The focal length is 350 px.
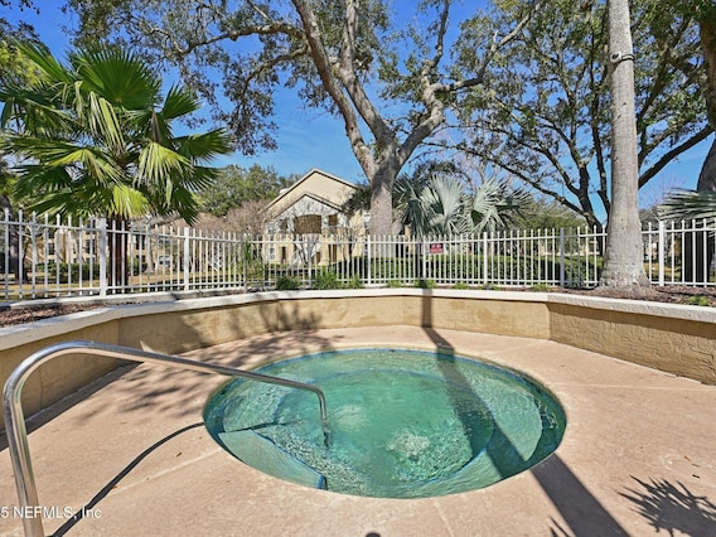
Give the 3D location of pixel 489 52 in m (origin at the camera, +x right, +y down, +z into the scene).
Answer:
(5.04, -8.25, 13.08)

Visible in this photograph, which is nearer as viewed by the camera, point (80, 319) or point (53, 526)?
point (53, 526)

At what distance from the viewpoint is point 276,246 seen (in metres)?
8.30

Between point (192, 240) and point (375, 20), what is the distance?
41.0ft

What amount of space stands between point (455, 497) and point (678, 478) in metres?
1.59

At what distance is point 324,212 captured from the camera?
80.6 feet

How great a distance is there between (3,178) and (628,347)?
86.1 feet

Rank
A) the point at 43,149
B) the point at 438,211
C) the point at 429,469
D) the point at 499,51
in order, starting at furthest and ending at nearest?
the point at 499,51 > the point at 438,211 > the point at 43,149 > the point at 429,469

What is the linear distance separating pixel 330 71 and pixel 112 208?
8.14 meters

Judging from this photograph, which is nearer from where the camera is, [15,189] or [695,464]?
[695,464]

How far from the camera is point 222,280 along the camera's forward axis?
7.68 m

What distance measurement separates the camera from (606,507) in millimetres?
2067

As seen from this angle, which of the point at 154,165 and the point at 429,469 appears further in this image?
the point at 154,165

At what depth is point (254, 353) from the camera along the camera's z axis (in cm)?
578

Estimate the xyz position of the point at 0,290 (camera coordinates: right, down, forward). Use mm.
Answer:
(-5581, 345, 5540)

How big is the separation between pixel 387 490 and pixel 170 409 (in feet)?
7.83

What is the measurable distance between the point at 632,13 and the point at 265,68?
12.6 m

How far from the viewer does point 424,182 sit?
47.8 feet

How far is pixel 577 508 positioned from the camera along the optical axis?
207 centimetres

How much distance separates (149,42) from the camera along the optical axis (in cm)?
1203

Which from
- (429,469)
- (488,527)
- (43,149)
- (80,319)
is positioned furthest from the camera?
(43,149)

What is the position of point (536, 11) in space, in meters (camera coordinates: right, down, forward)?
(6.47, -9.29, 12.39)

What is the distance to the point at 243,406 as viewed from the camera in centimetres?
426
